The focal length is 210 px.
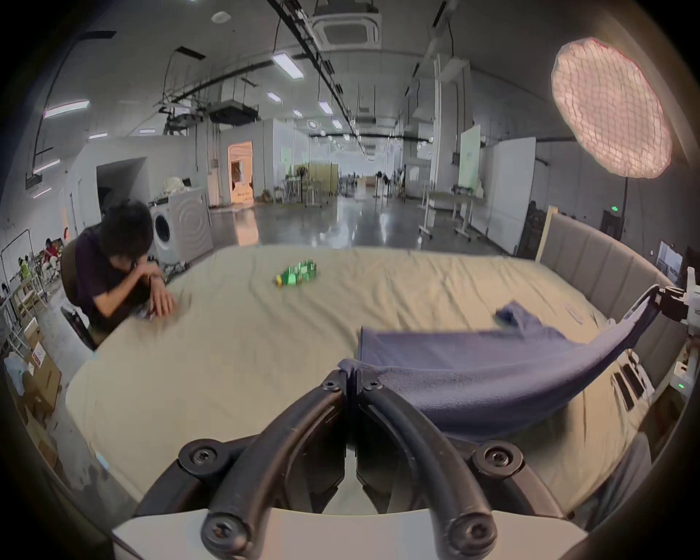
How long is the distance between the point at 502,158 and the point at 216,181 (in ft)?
26.160

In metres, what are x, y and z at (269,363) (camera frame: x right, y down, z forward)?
(-0.170, 0.176, 0.399)

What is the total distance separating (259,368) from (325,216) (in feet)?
13.659

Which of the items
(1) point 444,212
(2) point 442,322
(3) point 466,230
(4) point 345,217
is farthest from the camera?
(1) point 444,212

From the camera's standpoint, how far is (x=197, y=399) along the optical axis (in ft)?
0.957

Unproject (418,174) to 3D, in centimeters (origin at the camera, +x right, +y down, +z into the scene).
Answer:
(228.1, -356.0, 610.6)

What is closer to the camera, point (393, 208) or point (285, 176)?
point (393, 208)

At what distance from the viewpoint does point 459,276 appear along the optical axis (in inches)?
31.14

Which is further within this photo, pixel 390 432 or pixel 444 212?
pixel 444 212

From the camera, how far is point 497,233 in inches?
109.98

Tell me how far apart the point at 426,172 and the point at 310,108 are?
4603mm

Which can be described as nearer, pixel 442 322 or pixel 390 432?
pixel 390 432

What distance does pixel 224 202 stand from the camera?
6.106 metres

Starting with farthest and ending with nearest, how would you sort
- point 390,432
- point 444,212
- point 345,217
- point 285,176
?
point 285,176, point 444,212, point 345,217, point 390,432

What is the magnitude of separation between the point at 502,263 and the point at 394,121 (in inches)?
287.97

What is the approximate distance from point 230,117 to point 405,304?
7.439 meters

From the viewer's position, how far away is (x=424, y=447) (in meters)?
0.047

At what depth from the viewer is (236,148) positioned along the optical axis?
551.1cm

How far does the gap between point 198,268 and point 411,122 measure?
7.688 m

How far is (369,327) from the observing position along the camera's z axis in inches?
20.29

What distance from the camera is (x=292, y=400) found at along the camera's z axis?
0.325 metres

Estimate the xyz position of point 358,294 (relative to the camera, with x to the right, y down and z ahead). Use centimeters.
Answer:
(2.5, 4.3, 65.5)

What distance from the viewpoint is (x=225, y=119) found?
4.377m
